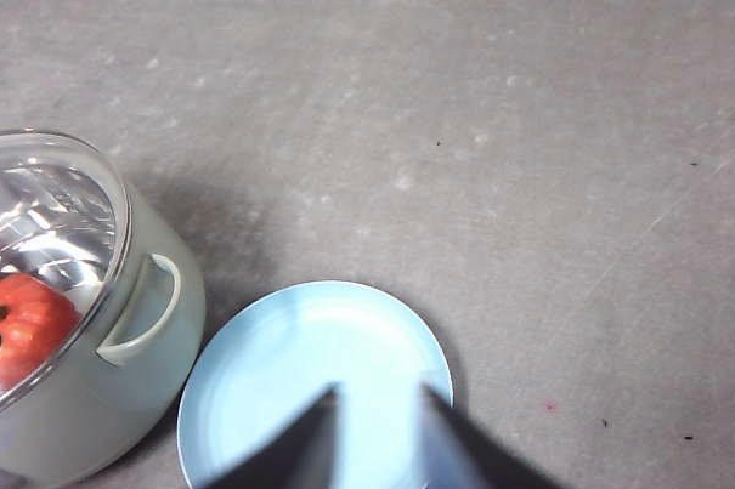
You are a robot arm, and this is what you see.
1. Would it be wrong to say the gripper is to the left of the lid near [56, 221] in the wrist camera image?
[A] no
[B] yes
B
2. Splitting the image down the middle and listing items per half, on which half's list, left or right, does the lid appear?
[A] left
[B] right
A
